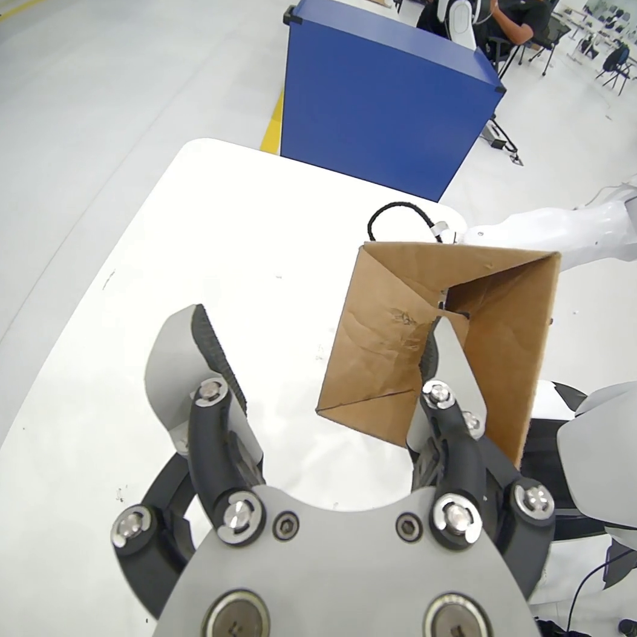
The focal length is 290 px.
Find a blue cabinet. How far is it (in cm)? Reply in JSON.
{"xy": [381, 101], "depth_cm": 83.8}
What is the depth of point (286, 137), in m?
0.941
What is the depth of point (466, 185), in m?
2.001
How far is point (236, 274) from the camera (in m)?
0.432
